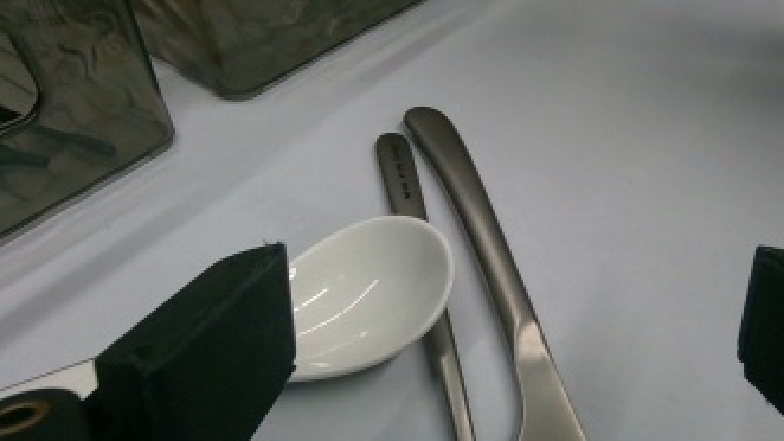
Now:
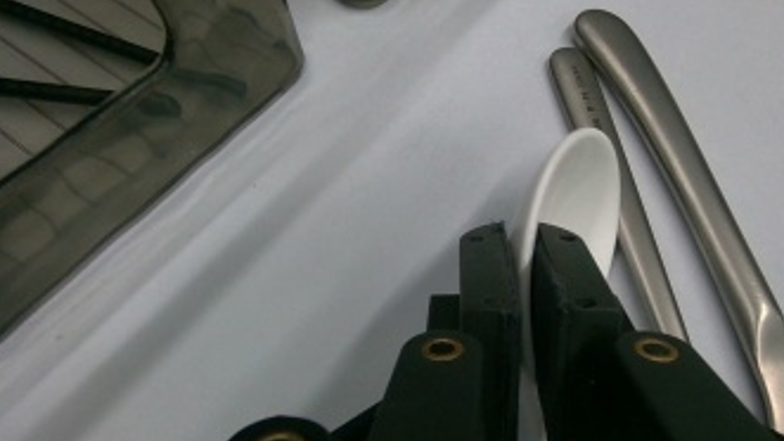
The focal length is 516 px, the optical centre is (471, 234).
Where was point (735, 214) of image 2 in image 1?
[518, 255]
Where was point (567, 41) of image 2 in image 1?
[397, 128]
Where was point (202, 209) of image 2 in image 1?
[56, 245]
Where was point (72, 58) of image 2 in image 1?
out of view
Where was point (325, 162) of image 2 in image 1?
[177, 211]
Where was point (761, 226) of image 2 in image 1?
[538, 263]
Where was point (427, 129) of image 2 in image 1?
[271, 188]
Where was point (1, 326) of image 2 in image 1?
out of view
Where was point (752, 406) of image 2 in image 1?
[511, 399]
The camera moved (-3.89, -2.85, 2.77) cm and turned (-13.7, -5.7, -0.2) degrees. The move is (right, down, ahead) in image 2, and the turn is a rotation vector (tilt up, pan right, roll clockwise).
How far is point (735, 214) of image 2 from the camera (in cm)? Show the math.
Same point in image 1: (518, 255)
Lens distortion: small
With the camera's turn undone = (518, 255) rotated by (13.7, 5.7, 0.2) degrees = (572, 130)
Shift in x = 572 - 735 = -163 px
Pixels from centre = 572 - 471 = 101 px
Depth = (focal length × move right - pixels from centre × move ahead) / shift = (516 × (-3.89) - 101 × 2.77) / (-163) = (-2007.24 - 279.77) / (-163) = -2287.01 / (-163) = 14.0 cm
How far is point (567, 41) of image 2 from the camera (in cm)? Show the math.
Same point in image 1: (397, 128)
Lens distortion: small
With the camera's turn undone = (397, 128) rotated by (13.7, 5.7, 0.2) degrees = (446, -9)
Shift in x = 446 - 567 = -121 px
Pixels from centre = 446 - 471 = -25 px
Depth = (focal length × move right - pixels from centre × move ahead) / shift = (516 × (-3.89) - (-25) × 2.77) / (-121) = (-2007.24 - (-69.25)) / (-121) = -1937.99 / (-121) = 16.0 cm
